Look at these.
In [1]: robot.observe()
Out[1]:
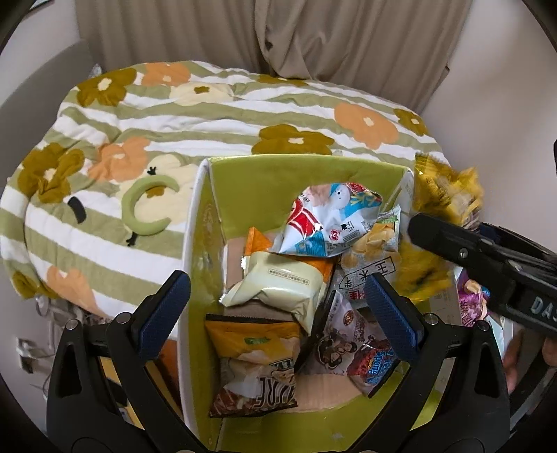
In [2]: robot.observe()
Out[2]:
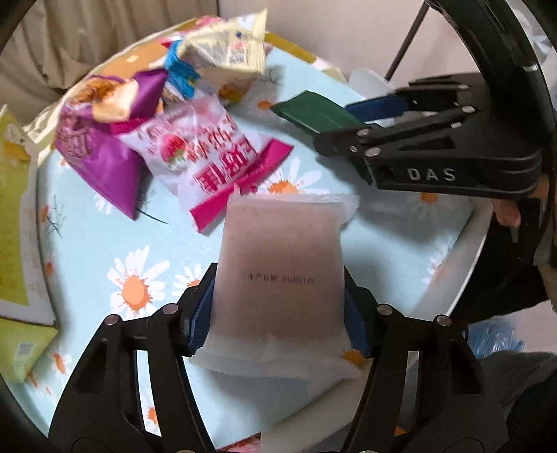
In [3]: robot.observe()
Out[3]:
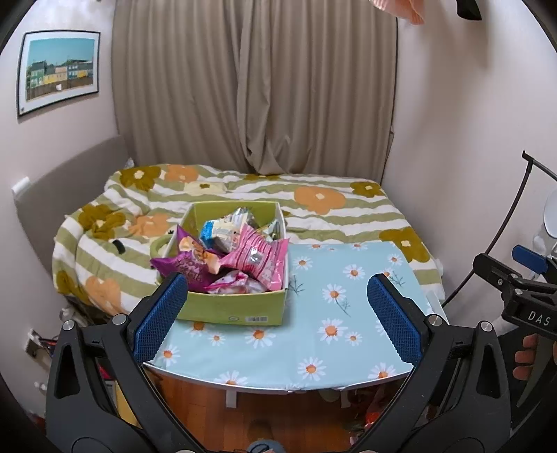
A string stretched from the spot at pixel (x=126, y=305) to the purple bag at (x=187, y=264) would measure 63.0 centimetres.
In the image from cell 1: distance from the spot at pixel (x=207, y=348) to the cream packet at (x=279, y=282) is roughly 10.3 centimetres
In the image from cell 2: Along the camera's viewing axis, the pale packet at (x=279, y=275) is 10.4 centimetres out.
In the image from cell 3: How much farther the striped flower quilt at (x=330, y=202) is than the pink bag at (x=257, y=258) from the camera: 84.9 centimetres.
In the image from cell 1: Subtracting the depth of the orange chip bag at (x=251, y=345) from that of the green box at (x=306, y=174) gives 8.3 centimetres.
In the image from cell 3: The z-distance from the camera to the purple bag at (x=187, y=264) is 38.4 centimetres.
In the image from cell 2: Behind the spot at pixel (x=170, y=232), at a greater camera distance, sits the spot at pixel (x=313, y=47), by 50.0 centimetres.
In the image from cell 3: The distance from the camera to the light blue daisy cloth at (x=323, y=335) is 41.9 centimetres.
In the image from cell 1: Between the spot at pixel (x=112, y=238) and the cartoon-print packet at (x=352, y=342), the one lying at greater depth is the spot at pixel (x=112, y=238).
